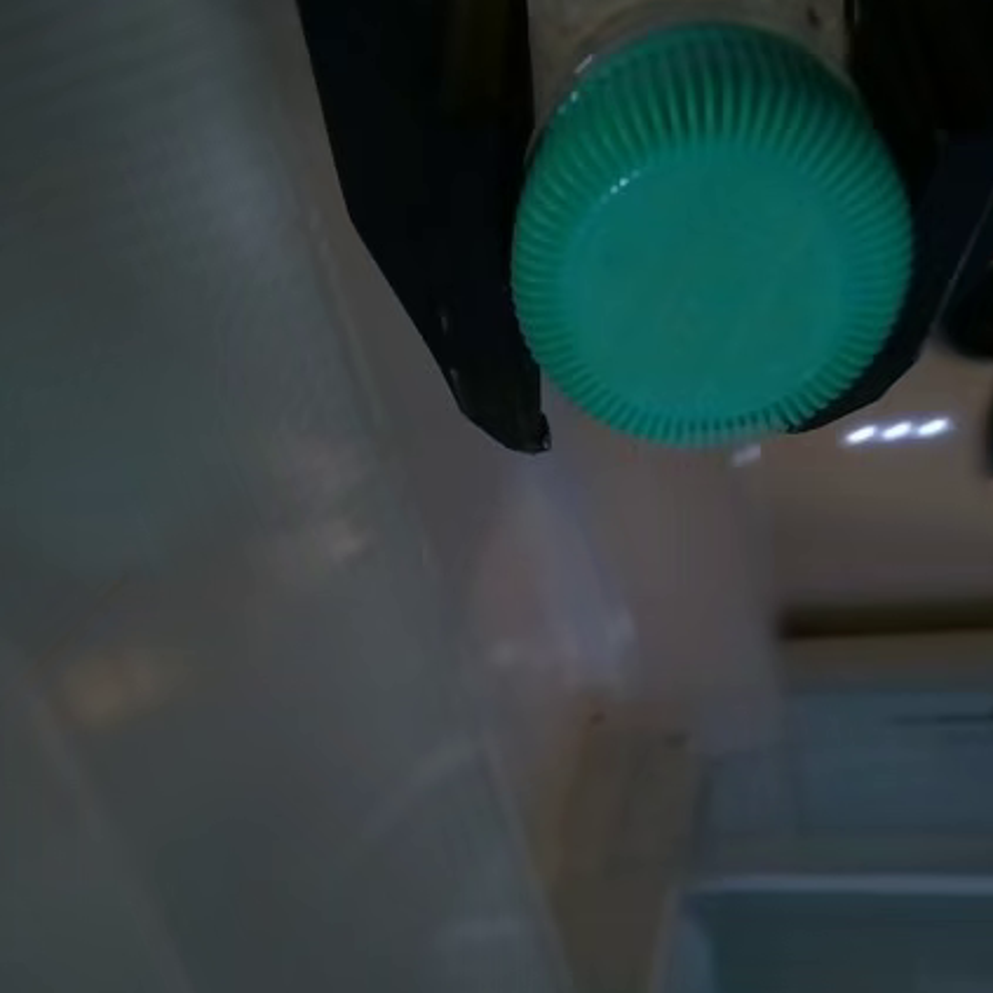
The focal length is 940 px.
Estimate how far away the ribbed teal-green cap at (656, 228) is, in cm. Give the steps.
Real size ≈ 3.0 cm
Endpoints: (515, 228), (912, 228)
Size in pixels = 912 − 515 = 397 px
Depth = focal length × real size / size in pixels = 940 × 3.0 / 397 = 7.1 cm
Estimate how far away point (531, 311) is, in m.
0.072
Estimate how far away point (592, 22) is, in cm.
7.1
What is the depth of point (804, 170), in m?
0.065
